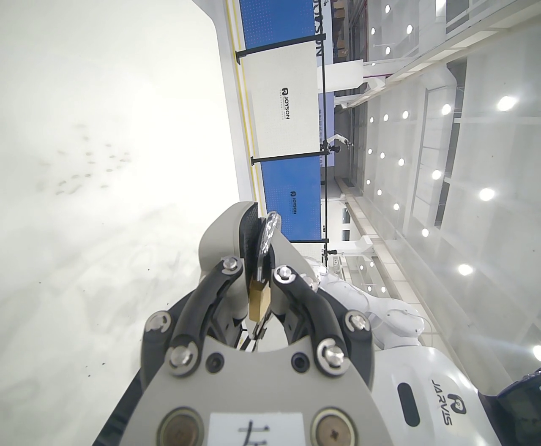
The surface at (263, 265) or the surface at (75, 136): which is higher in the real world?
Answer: the surface at (263, 265)
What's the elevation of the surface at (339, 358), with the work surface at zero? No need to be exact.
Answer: 25 centimetres
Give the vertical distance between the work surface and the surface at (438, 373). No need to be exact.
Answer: 50 centimetres
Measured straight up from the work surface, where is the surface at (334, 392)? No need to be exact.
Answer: 25 centimetres
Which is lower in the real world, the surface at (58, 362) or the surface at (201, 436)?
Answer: the surface at (58, 362)
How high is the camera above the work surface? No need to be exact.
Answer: 24 centimetres
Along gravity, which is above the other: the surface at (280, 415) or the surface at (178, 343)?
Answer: the surface at (280, 415)
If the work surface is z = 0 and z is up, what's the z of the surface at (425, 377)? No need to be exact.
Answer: 47 centimetres
